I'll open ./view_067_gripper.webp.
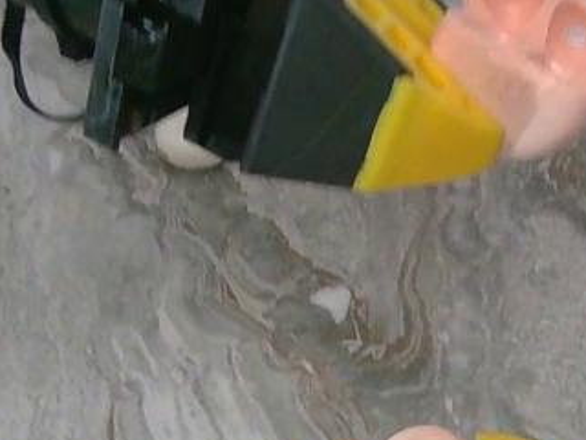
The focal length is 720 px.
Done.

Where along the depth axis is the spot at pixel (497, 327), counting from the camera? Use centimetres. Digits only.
32.9
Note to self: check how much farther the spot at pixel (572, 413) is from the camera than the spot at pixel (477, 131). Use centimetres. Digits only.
11.0
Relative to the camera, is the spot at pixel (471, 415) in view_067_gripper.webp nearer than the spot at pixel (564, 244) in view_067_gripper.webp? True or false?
True.
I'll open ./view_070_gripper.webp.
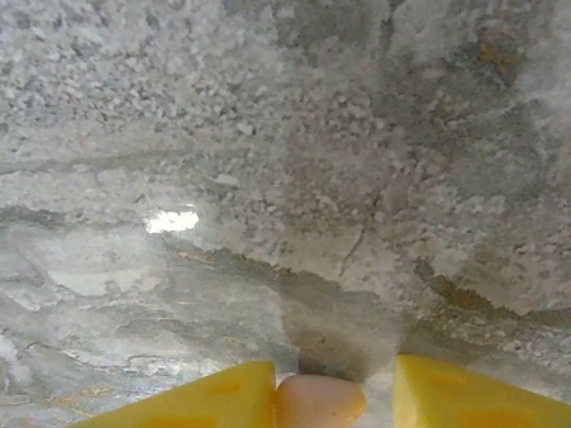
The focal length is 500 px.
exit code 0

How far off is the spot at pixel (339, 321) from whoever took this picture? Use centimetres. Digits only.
8.8
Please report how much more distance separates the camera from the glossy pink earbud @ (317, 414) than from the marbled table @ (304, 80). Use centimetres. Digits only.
2.6
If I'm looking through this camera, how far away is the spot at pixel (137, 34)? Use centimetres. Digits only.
6.5
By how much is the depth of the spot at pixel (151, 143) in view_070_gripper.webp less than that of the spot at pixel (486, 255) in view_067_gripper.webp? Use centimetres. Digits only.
28.4
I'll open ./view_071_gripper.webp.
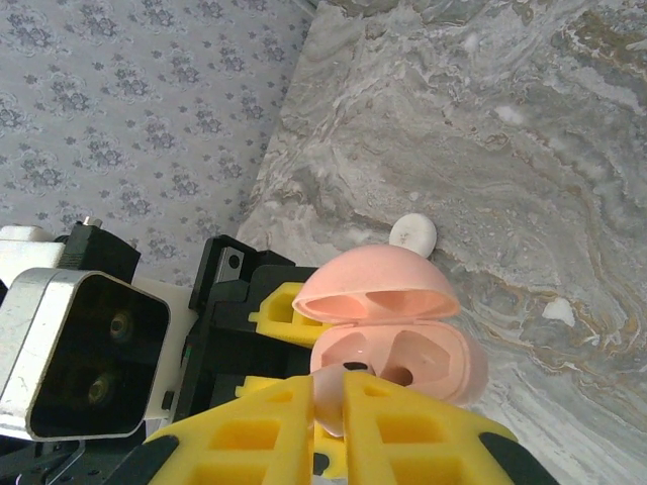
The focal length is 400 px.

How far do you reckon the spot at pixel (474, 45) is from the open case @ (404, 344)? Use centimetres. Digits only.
40.1
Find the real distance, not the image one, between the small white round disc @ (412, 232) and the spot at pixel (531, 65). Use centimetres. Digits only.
18.2
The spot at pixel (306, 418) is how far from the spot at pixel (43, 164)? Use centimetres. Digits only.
64.0
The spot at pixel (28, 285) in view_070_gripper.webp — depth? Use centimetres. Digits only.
9.7
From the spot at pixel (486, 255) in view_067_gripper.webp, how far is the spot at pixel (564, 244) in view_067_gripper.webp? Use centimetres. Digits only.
4.2
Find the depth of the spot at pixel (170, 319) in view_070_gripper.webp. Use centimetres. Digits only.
9.5
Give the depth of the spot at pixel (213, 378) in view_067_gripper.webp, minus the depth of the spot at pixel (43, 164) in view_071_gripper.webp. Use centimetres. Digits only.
-22.0
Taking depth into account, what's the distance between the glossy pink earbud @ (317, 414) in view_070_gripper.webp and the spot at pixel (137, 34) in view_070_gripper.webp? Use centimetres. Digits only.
7.0
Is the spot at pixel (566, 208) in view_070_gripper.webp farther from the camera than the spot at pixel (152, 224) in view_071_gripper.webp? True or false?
False.
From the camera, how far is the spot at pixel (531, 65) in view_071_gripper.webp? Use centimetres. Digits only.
35.0
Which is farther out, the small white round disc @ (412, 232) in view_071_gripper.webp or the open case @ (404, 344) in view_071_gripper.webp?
small white round disc
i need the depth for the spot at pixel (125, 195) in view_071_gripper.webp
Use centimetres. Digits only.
62.5
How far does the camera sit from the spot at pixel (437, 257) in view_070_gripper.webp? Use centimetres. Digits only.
7.7
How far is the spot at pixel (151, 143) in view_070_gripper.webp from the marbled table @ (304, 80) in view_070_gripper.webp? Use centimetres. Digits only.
2.5
